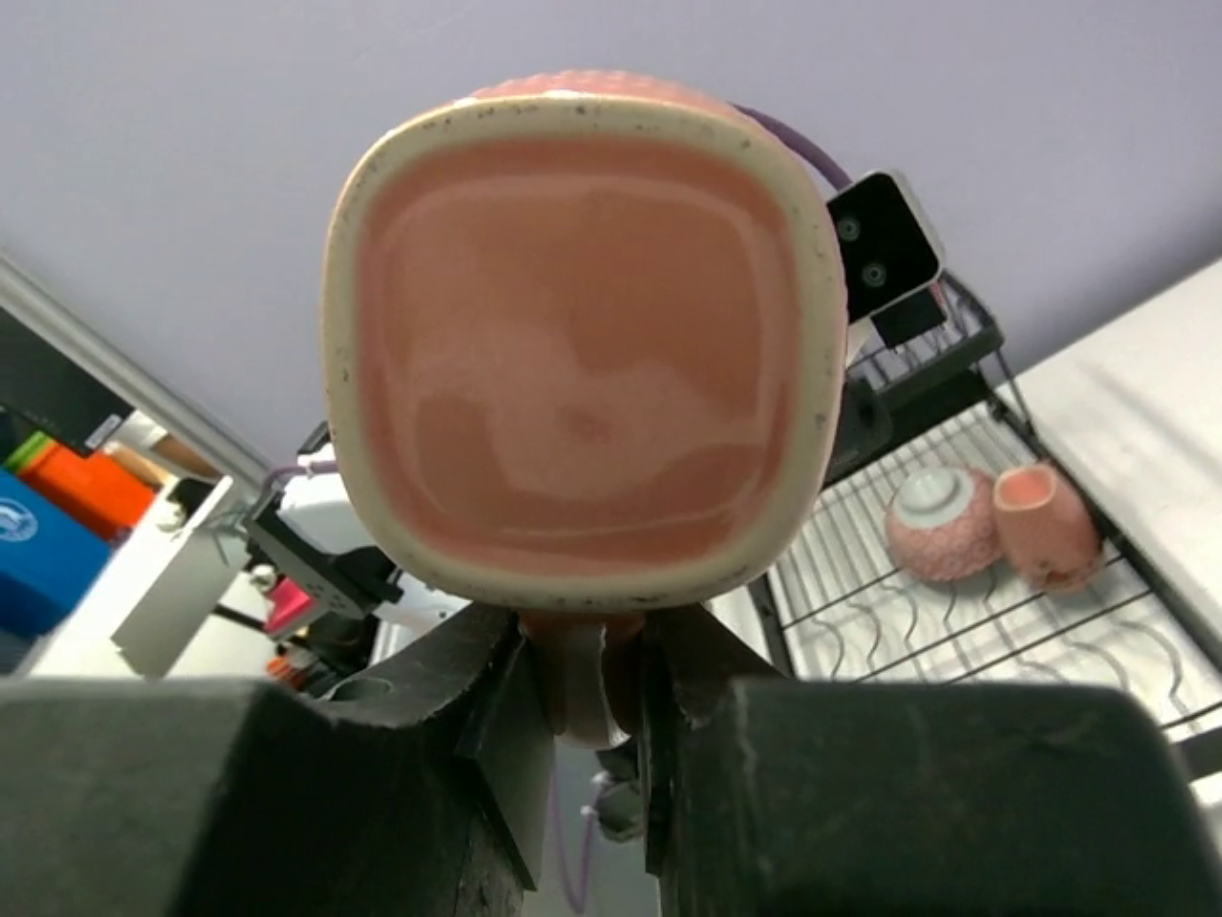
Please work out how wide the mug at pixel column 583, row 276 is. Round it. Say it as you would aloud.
Seven centimetres
